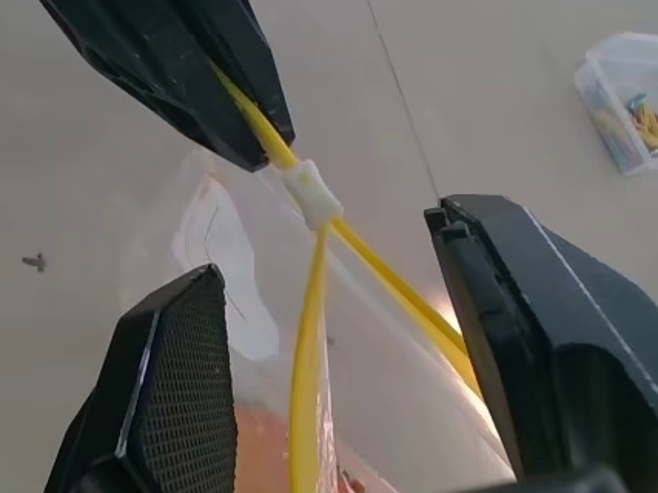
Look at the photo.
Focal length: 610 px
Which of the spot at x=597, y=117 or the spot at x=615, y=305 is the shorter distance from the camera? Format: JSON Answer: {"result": "spot at x=615, y=305"}
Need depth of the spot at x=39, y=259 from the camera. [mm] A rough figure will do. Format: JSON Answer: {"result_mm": 210}
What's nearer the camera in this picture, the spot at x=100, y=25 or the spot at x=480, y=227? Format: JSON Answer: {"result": "spot at x=480, y=227"}
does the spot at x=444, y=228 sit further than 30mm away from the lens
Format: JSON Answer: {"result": true}
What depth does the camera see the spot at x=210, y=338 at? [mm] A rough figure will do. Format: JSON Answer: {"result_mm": 95}
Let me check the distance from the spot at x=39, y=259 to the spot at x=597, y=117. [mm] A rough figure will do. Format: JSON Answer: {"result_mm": 469}
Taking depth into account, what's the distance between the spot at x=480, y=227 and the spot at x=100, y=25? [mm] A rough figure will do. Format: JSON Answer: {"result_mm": 82}
